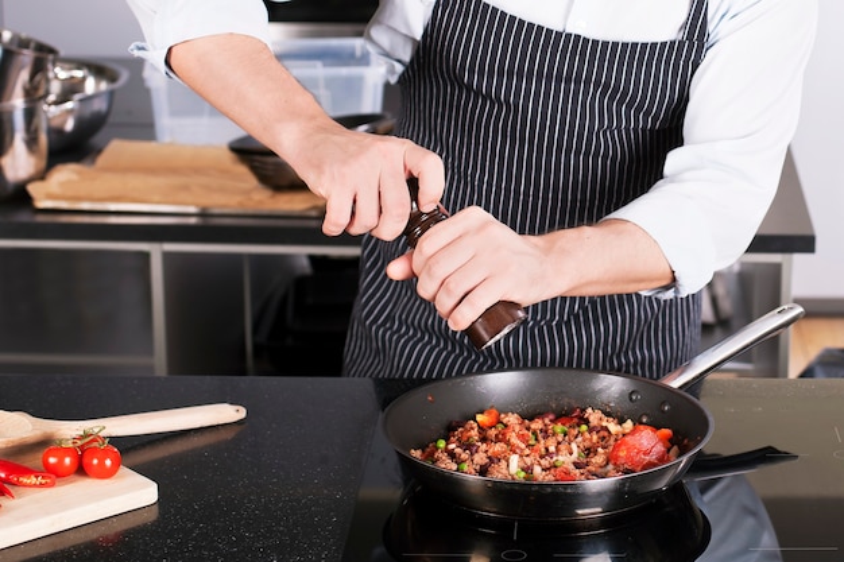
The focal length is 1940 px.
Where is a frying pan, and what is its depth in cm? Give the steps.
Pixel: (564, 398)
Edge pixels: (402, 462), (802, 313)
Size in the image = √((802 − 402)² + (462 − 313)²) = 427 px
Actual size ≈ 37.5 cm
Distance = focal length × actual size ÷ size in the image = 1940 × 37.5 ÷ 427 = 170.4 cm
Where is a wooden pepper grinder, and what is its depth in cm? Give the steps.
Pixel: (492, 314)
Edge pixels: (407, 181), (503, 336)
Size in the image = √((503 − 407)² + (336 − 181)²) = 182 px
Actual size ≈ 15.3 cm
Distance = focal length × actual size ÷ size in the image = 1940 × 15.3 ÷ 182 = 163.1 cm
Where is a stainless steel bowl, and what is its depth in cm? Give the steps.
Pixel: (80, 100)
Edge pixels: (53, 151), (100, 62)
Size in the image = √((100 − 53)² + (151 − 62)²) = 101 px
Actual size ≈ 15.5 cm
Distance = focal length × actual size ÷ size in the image = 1940 × 15.5 ÷ 101 = 297.7 cm
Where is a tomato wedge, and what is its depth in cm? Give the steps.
Pixel: (641, 449)
Edge pixels: (610, 458), (669, 442)
Size in the image = √((669 − 610)² + (458 − 442)²) = 61 px
Actual size ≈ 5.1 cm
Distance = focal length × actual size ÷ size in the image = 1940 × 5.1 ÷ 61 = 162.2 cm
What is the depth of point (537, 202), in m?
2.005
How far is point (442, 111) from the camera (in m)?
2.036
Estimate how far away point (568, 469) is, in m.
1.603
